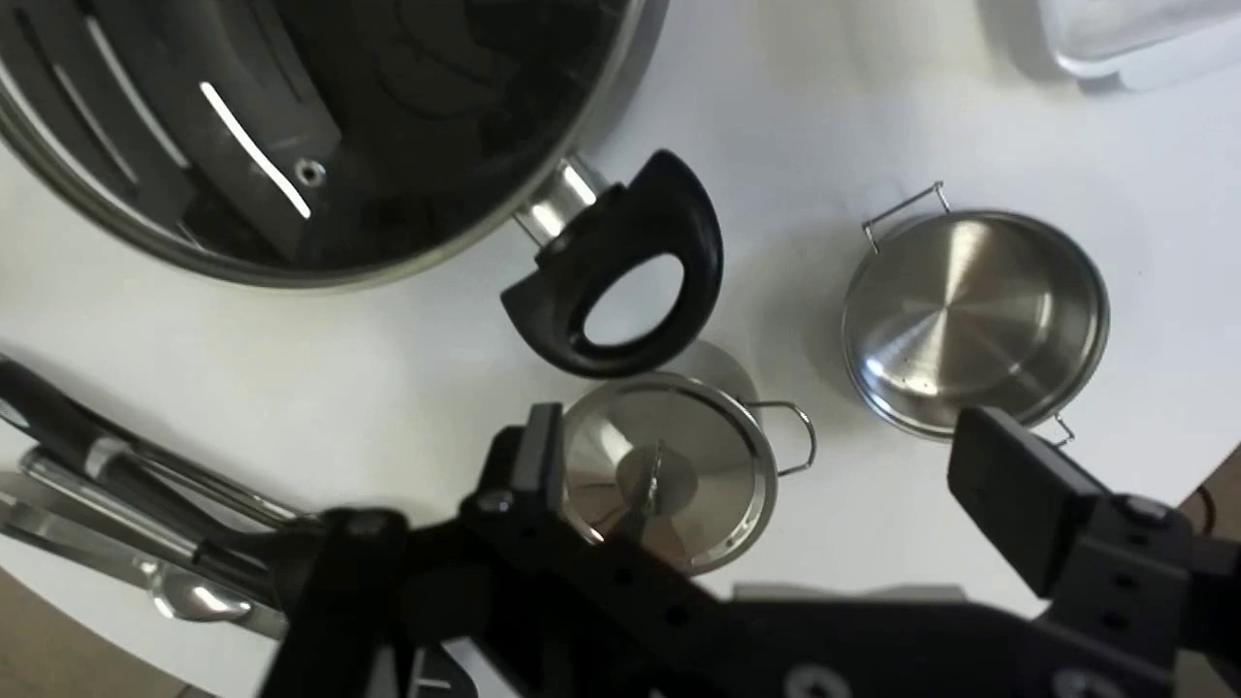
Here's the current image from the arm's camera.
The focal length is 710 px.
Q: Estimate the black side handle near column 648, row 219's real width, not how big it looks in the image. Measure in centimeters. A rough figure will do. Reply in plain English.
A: The width across the black side handle near column 648, row 219 works out to 8 centimeters.
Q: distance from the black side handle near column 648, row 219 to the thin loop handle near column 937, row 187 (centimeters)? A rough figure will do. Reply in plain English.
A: As the crow flies, the black side handle near column 648, row 219 to the thin loop handle near column 937, row 187 is 15 centimeters.
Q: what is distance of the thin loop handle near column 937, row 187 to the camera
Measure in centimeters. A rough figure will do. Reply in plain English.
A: From the lens, the thin loop handle near column 937, row 187 is about 31 centimeters away.
